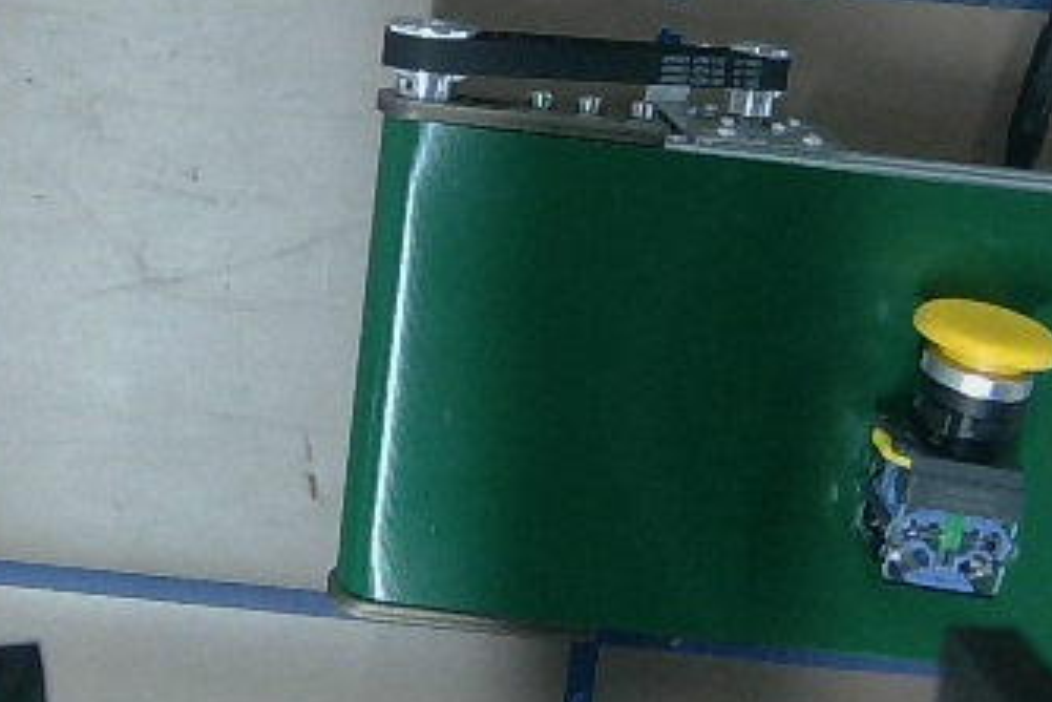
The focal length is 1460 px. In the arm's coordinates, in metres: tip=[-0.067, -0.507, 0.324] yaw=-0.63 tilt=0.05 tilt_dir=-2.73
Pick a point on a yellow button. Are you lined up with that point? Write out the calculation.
Yellow button: pixel (993, 341)
Going straight down, the gripper lands at: (442, 202)
Offset right in the image ≈ 0.150 m
Offset up in the image ≈ -0.038 m
Image right, in the arm's axes = (cos(yaw), sin(yaw)) = (cos(-0.63), sin(-0.63)) = (0.808, -0.589)
Image up, in the arm's axes = (-sin(yaw), cos(yaw)) = (0.589, 0.808)
Move = offset right × image right + offset up × image up = 0.150 × (0.808, -0.589) + (-0.038) × (0.589, 0.808) = (0.099, -0.119) m
New position = tip + move = (-0.067, -0.507) + (0.099, -0.119) = (0.032, -0.626) m
Length of the move = √(0.099² + (-0.119)²) = 0.155 m
Lined up (within 0.02 m)? 0.155 ≥ 0.02, so no
